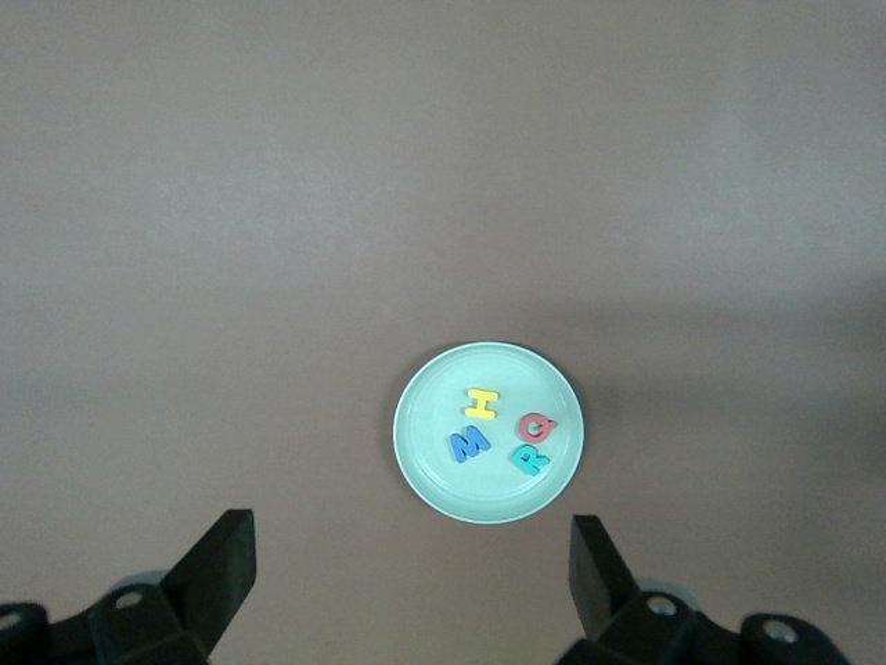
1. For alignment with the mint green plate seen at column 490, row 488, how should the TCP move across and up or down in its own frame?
right: 2.3 inches and down: 5.5 inches
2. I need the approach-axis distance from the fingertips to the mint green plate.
approx. 16.4 inches
